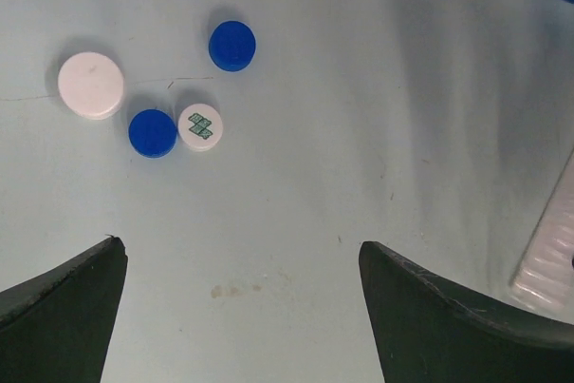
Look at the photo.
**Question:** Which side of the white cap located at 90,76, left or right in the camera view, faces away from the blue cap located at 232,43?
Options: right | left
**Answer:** left

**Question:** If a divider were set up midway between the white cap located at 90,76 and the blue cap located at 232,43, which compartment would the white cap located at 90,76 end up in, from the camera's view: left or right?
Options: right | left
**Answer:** left

